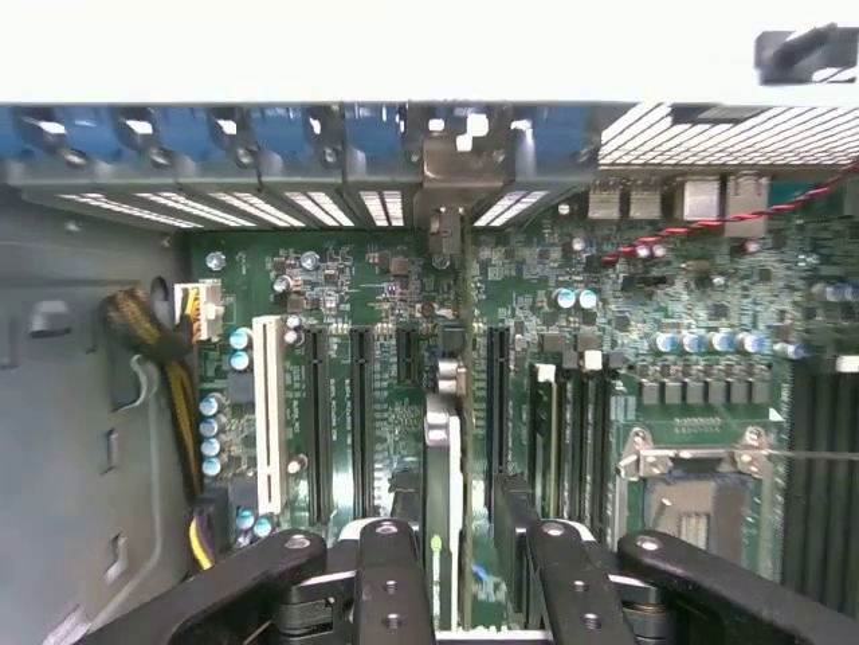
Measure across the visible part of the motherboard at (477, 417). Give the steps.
Actual span ≈ 27.4 cm
Edges: (201, 444), (794, 386)
Span in pixels = √((794 − 201)² + (444 − 386)²) = 596 px
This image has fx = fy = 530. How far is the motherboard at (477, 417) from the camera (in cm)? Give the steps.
Depth = focal length × actual span ÷ span in pixels = 530 × 27.4 ÷ 596 = 24.4 cm
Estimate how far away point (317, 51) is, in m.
0.085
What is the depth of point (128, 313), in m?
0.169
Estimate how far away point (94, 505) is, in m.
0.173
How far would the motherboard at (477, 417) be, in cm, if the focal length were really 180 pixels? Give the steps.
Depth = focal length × actual span ÷ span in pixels = 180 × 27.4 ÷ 596 = 8.3 cm
